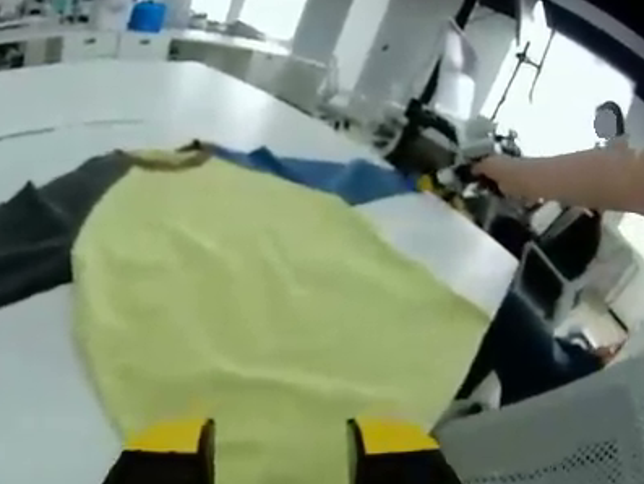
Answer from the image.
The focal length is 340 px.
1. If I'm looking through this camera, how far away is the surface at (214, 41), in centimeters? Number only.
242.2
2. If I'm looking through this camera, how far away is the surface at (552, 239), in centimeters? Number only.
138.6
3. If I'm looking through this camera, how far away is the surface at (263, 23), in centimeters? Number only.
452.9
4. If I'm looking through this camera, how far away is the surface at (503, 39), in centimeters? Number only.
327.1
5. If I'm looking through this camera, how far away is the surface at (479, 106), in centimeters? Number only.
369.7
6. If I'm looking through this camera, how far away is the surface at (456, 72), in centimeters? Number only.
80.0
